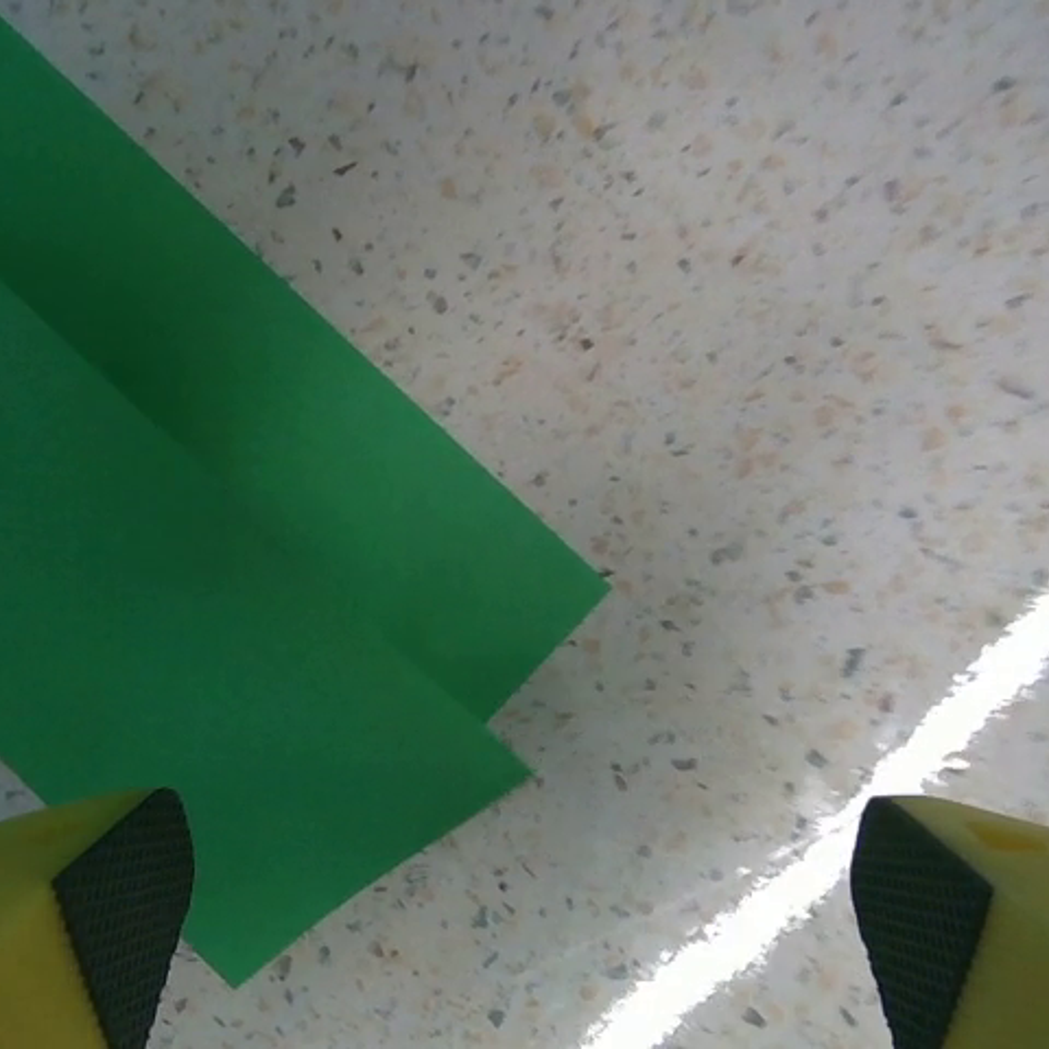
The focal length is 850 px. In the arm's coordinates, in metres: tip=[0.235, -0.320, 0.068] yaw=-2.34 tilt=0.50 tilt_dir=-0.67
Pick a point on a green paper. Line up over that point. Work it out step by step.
Green paper: at (363, 490)
Going straight down, the gripper lands at: (537, 726)
Offset right in the image ≈ -0.031 m
Offset up in the image ≈ 0.042 m
Image right, in the arm's axes = (cos(yaw), sin(yaw)) = (cos(-2.34), sin(-2.34)) = (-0.696, -0.718)
Image up, in the arm's axes = (-sin(yaw), cos(yaw)) = (0.718, -0.696)
Move = offset right * image right + offset up * image up = -0.031 * (-0.696, -0.718) + 0.042 * (0.718, -0.696) = (0.052, -0.007) m
Target = tip + move = (0.235, -0.320) + (0.052, -0.007) = (0.287, -0.327) m
Length of the move = sqrt(0.052^2 + (-0.007)^2) = 0.052 m
Already lined up (within 0.02 m)? 0.052 >= 0.02, so no
